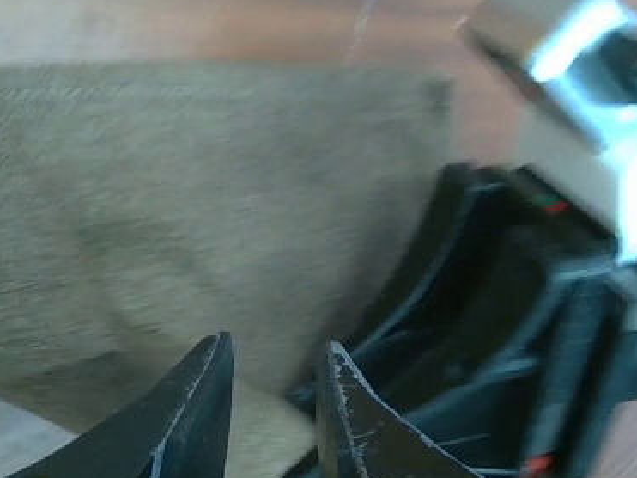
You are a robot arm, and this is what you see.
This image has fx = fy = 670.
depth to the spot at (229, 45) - 0.215 metres
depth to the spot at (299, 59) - 0.234 metres
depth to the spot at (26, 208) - 0.174 metres
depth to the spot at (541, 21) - 0.162 metres
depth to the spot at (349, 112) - 0.253 metres
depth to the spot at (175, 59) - 0.202 metres
